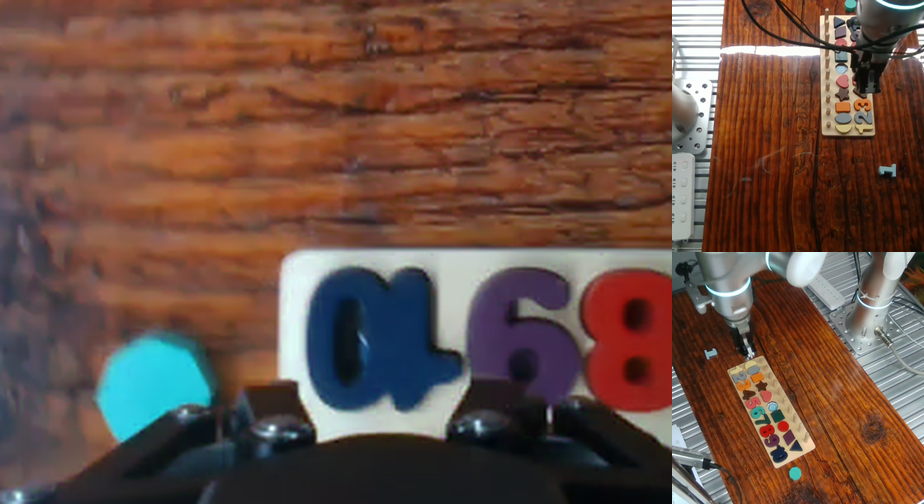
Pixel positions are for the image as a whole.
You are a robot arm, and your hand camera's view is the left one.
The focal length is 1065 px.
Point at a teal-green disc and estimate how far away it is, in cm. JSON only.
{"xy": [150, 382], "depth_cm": 35.8}
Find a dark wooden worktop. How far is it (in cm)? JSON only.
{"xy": [420, 42], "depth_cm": 37.2}
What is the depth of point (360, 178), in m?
0.37
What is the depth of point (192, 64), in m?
0.37
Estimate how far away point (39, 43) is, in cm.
37.2
